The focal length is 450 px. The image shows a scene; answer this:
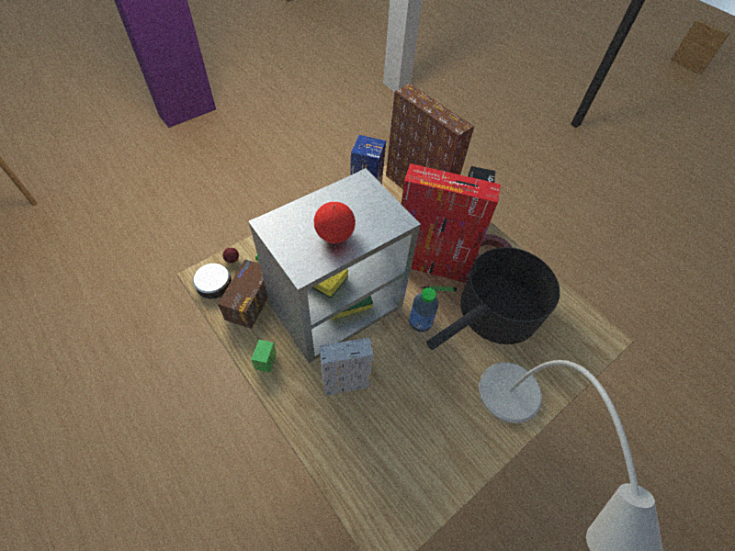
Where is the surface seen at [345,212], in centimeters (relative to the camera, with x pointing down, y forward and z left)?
(-10.7, 77.0, 3.7)

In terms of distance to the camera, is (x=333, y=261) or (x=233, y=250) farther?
(x=233, y=250)

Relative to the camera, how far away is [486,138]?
2778 millimetres

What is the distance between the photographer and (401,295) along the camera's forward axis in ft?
3.408

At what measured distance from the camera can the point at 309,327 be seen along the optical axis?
87.7 centimetres

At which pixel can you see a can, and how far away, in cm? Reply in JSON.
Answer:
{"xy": [211, 281], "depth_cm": 107.2}

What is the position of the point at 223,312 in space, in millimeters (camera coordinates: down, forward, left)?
(84, 1020, 323)

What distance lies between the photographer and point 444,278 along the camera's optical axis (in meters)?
1.149

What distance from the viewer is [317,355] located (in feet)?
3.289

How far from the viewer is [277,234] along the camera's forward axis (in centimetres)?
81.7

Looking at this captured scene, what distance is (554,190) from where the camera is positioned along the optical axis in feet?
8.359

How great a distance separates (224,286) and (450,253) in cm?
53.8

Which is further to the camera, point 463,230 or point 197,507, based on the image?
point 197,507

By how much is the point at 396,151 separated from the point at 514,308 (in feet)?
1.716

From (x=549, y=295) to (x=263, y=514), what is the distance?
1227 mm

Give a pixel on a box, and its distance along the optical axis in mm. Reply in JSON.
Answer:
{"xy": [447, 219], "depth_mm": 980}

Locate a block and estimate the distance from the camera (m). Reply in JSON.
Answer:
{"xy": [264, 355], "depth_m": 0.953}

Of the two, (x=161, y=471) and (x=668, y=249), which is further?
(x=668, y=249)

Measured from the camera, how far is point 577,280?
2204mm

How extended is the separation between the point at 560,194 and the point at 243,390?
1956 millimetres
